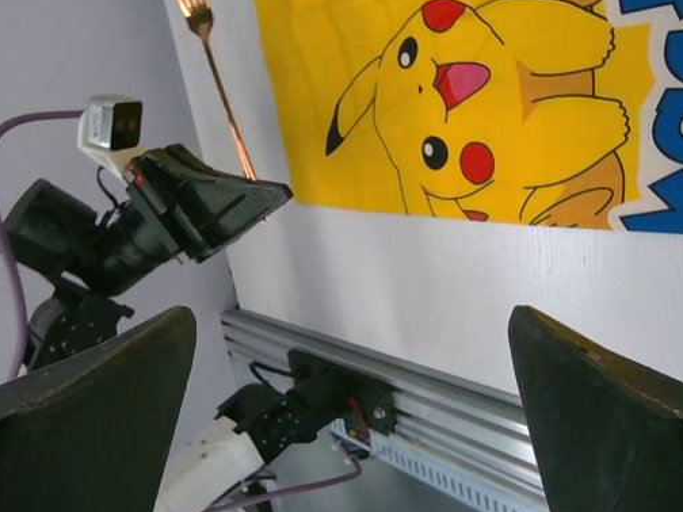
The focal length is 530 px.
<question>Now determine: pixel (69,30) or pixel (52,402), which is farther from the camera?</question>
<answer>Pixel (69,30).</answer>
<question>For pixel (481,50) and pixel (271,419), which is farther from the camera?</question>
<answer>Pixel (271,419).</answer>
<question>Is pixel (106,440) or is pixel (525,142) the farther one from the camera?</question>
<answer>Pixel (525,142).</answer>
